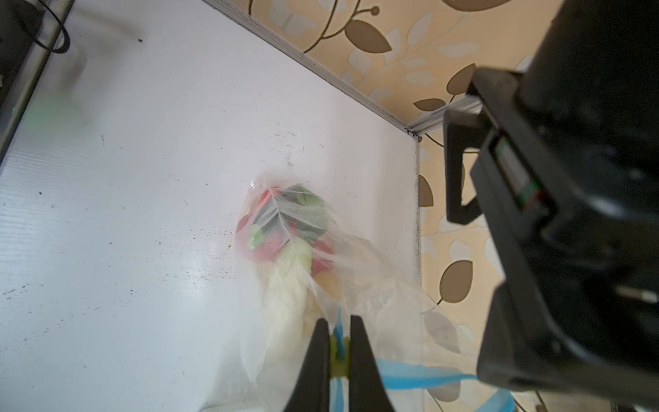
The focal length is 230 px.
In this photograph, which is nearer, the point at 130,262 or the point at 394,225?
the point at 130,262

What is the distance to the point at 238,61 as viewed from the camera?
38.9 centimetres

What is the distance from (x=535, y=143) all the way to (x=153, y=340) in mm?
380

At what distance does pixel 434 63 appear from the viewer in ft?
1.76

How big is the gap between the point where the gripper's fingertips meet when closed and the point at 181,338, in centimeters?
29.4

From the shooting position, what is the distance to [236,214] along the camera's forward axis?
1.150 feet

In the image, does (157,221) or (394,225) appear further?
(394,225)

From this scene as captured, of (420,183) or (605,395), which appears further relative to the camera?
(420,183)

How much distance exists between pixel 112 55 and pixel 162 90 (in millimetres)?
57

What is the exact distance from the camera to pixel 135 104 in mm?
294

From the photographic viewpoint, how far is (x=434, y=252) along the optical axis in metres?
0.63

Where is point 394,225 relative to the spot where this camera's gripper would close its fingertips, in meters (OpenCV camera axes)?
(0.144, 0.009, 0.490)

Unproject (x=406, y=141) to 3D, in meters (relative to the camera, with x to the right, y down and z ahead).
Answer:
(0.198, -0.159, 0.675)

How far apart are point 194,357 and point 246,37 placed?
18.45 inches

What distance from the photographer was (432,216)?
659mm

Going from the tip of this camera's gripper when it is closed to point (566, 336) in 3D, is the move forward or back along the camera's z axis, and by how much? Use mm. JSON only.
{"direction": "back", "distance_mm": 44}

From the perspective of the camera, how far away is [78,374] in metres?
0.23

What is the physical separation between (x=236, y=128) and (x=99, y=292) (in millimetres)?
252

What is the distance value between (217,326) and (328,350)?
0.31m

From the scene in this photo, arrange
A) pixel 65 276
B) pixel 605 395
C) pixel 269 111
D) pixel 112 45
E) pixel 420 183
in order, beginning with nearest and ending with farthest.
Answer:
1. pixel 605 395
2. pixel 65 276
3. pixel 112 45
4. pixel 269 111
5. pixel 420 183

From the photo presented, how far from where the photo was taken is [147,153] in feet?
0.97

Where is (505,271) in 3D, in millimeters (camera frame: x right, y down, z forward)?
(47, 19, 65)

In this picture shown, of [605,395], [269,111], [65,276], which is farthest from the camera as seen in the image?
[269,111]

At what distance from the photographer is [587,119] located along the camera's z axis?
6.3 cm

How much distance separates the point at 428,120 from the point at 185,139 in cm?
63.7

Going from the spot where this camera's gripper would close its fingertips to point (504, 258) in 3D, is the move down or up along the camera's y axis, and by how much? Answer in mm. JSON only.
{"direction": "up", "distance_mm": 35}

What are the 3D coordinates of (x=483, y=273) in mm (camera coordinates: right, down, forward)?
(335, 158, 535)
